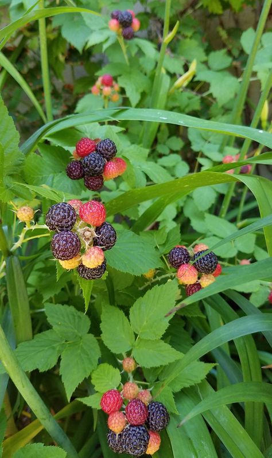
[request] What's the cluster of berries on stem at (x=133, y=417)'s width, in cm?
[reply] ~2.8cm.
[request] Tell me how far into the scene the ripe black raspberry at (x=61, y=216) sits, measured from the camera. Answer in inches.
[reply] ~8.6in.
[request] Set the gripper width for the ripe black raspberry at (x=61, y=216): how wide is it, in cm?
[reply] ~1.3cm.
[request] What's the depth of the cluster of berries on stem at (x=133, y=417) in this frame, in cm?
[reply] ~24.3cm.
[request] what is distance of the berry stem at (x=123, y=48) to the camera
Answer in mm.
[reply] ~421mm.
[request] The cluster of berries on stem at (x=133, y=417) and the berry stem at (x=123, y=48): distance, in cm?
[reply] ~28.9cm.
